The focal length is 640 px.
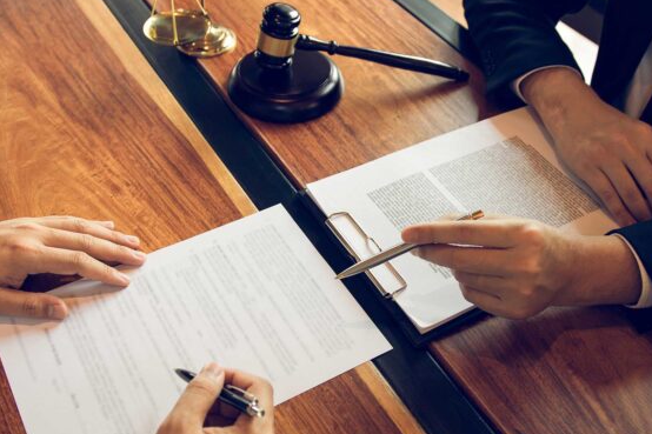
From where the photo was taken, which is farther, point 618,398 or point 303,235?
point 303,235

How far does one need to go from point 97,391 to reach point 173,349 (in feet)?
0.28

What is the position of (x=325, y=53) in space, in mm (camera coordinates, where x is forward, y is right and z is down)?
(1103, 0, -279)

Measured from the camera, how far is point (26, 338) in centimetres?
71

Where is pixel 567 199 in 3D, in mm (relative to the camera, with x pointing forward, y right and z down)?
(899, 345, -25)

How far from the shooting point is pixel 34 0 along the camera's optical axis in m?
1.19

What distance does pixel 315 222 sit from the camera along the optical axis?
0.85m

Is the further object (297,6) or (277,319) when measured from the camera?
(297,6)

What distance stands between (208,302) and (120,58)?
54 cm

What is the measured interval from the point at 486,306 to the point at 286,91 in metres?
0.47

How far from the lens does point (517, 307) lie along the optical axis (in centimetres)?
73

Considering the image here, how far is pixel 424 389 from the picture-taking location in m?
0.69

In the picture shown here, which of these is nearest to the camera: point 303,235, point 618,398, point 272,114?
point 618,398

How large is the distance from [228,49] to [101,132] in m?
0.29

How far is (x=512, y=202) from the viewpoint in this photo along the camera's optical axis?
87 cm

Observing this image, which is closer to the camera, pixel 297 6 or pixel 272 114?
pixel 272 114

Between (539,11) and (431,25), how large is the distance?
7.9 inches

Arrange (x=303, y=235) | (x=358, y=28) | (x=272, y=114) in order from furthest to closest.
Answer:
(x=358, y=28) > (x=272, y=114) > (x=303, y=235)

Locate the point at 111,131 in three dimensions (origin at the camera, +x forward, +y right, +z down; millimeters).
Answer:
(958, -314, -125)

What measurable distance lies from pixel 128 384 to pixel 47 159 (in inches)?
15.4

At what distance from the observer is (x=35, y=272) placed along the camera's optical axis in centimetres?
73

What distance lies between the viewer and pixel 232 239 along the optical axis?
0.82m

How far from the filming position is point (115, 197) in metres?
0.86
